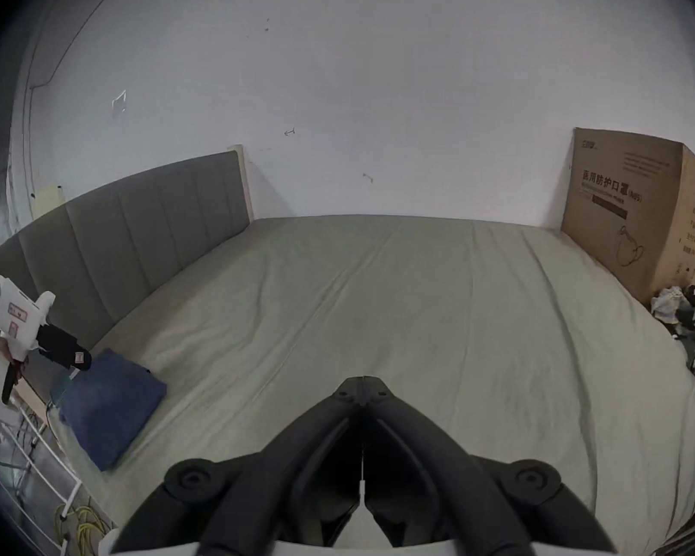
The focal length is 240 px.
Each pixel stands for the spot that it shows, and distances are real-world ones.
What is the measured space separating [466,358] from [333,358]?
0.684ft

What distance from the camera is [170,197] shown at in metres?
0.640

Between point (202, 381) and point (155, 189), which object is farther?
point (155, 189)

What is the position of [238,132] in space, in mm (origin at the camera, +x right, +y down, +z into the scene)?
(-523, -683, 953)

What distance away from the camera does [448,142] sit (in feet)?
2.644

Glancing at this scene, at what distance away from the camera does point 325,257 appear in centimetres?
67.8

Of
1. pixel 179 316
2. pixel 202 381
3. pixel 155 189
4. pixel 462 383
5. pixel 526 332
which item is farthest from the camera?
pixel 155 189

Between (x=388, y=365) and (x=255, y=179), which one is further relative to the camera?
(x=255, y=179)

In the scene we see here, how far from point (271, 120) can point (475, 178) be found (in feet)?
2.973

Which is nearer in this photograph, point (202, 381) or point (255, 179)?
point (202, 381)

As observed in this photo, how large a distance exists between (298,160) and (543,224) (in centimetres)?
114.7

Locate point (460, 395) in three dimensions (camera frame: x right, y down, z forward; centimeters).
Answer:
(15.2, 16.1, 28.2)

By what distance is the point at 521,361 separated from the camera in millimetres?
308

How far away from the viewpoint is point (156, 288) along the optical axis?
0.614m

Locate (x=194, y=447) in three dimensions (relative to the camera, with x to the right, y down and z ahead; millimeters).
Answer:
(-206, 221, 231)

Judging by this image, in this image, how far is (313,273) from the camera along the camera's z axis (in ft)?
1.987

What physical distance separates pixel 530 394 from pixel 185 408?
0.507 meters

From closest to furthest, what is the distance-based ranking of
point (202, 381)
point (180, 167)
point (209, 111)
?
point (202, 381) < point (180, 167) < point (209, 111)

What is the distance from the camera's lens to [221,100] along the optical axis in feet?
2.873

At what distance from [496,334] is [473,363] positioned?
87mm

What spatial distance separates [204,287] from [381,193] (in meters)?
0.755

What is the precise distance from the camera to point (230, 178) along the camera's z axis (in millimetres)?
934

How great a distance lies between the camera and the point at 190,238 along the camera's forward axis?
746 mm
